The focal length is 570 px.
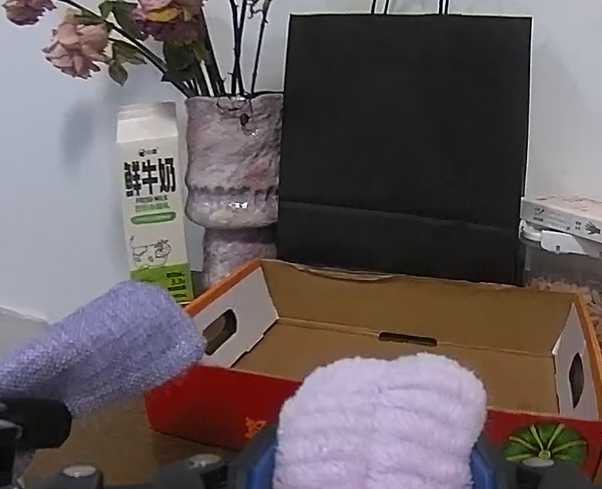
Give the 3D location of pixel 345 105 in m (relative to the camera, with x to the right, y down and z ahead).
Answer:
(0.042, -0.141, 0.567)

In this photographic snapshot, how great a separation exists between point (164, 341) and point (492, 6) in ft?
1.73

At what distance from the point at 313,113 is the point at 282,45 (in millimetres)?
163

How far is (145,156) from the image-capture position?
2.049ft

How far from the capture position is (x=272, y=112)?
0.62m

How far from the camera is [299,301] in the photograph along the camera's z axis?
601 millimetres

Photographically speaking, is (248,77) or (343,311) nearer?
(343,311)

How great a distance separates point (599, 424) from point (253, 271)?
374mm

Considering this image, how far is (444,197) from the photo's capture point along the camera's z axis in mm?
542

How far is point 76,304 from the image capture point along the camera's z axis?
97.4cm

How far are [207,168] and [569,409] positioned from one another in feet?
1.45

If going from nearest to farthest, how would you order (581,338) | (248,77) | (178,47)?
(581,338) → (178,47) → (248,77)

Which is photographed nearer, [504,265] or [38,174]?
[504,265]

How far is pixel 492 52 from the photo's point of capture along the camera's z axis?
484 millimetres

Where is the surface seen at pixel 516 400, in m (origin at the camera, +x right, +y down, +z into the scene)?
(0.182, 0.132, 0.451)

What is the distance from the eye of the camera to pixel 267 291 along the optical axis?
606 millimetres

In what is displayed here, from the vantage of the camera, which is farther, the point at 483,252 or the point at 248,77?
the point at 248,77

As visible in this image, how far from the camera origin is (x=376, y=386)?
12.6 centimetres

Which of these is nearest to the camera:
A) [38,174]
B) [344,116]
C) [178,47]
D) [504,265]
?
[504,265]

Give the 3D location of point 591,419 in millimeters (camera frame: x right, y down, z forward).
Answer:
(190, 113, 329)

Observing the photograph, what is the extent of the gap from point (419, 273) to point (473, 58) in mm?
219

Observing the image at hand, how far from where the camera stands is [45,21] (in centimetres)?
84.9

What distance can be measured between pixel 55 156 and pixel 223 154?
0.45 meters
